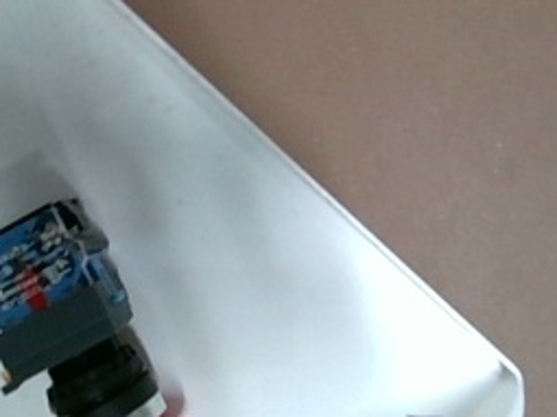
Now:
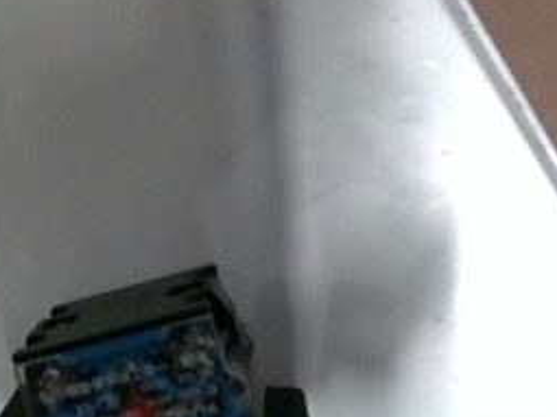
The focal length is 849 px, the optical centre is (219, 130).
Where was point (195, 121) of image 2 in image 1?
out of view
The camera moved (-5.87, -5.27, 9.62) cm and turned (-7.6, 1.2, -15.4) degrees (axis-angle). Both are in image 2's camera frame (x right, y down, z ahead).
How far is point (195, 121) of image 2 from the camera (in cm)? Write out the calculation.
Match in image 1: out of view, so can't triangulate
Depth ~ 15.1 cm
